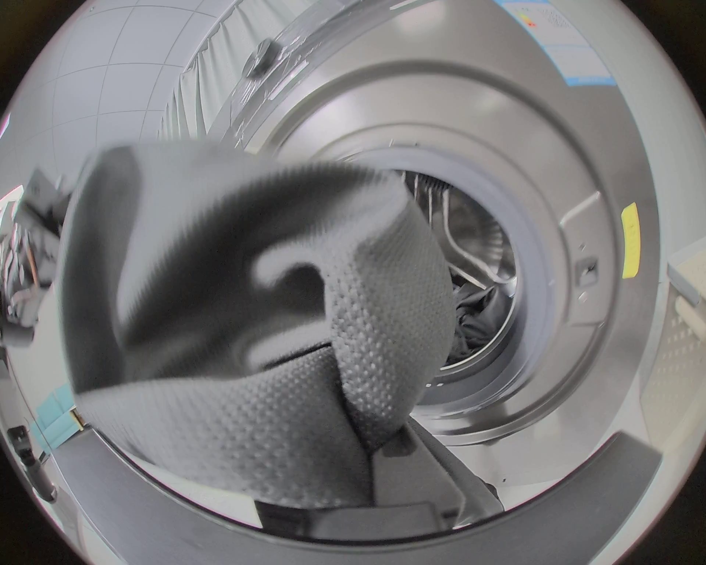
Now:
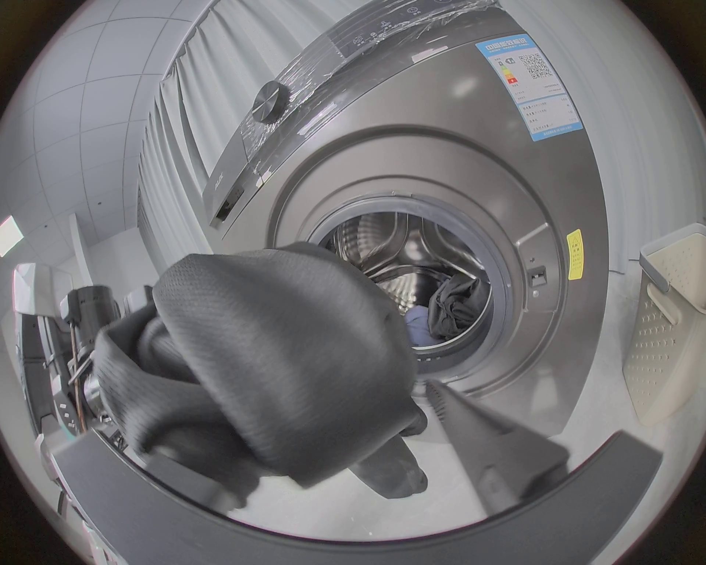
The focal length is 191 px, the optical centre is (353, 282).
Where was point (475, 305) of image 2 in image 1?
[489, 320]
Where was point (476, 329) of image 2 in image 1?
[494, 348]
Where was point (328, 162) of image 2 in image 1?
[314, 113]
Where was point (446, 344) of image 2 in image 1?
[453, 367]
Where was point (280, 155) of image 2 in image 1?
[263, 112]
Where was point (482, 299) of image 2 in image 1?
[499, 313]
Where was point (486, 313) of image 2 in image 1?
[508, 328]
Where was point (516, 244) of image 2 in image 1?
[561, 222]
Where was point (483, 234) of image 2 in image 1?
[518, 199]
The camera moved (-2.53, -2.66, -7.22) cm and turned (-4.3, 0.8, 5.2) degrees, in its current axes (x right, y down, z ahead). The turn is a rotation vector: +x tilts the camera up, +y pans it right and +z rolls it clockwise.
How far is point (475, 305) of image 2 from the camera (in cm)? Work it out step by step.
In image 1: (489, 320)
Lens distortion: too large to triangulate
Estimated depth ≈ 33.7 cm
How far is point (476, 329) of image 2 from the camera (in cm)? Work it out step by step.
In image 1: (494, 348)
Lens distortion: too large to triangulate
Estimated depth ≈ 28.5 cm
